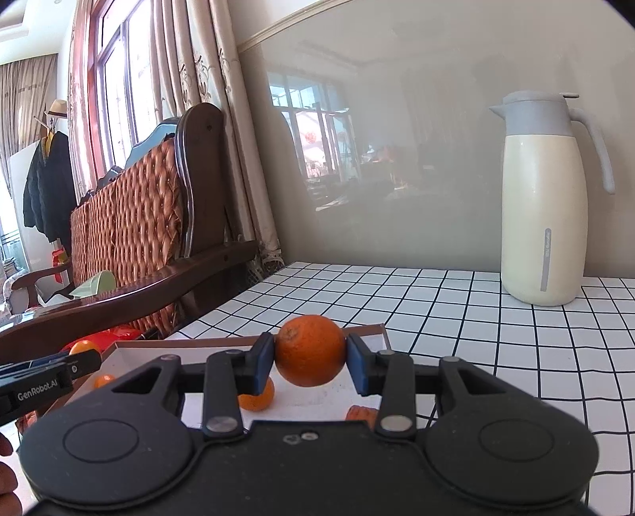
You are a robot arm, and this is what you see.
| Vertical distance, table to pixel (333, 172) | 0.183 meters |
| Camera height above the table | 0.195 meters |
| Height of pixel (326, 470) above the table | 0.146 meters |
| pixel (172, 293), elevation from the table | 0.040 meters |
